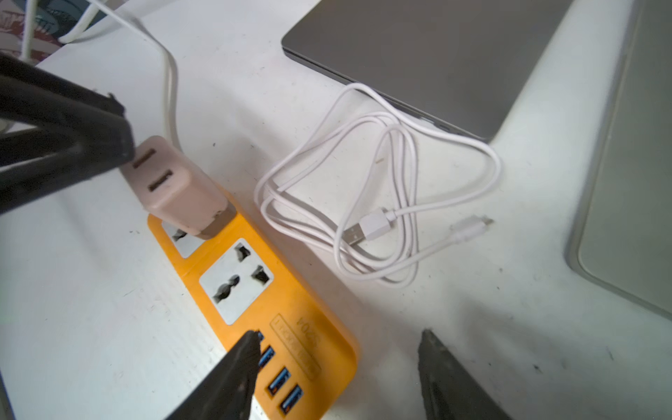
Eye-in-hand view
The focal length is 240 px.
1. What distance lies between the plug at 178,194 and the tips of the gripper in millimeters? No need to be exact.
96
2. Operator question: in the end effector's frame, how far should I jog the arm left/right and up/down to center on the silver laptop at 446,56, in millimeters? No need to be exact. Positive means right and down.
(93, -107)
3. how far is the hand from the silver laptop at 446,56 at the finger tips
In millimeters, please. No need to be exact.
223
